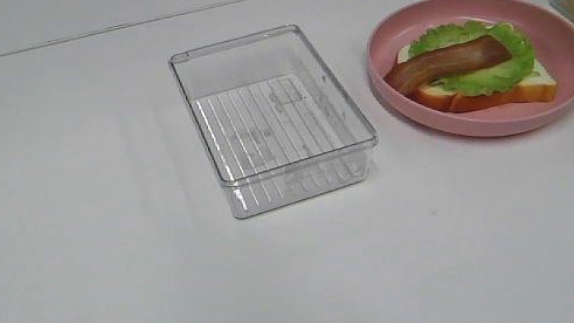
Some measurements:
In camera terms, the target is the plate seen at (561,47): what left/right, up/down and forward/back move should the sandwich seen at (470,67) make to get there? Measure in millimeters.
right: 100, up: 28, forward: 32
Is the sandwich too wide for the robot's fingers, which open to 190 millimetres? Reply YES or NO.
NO.
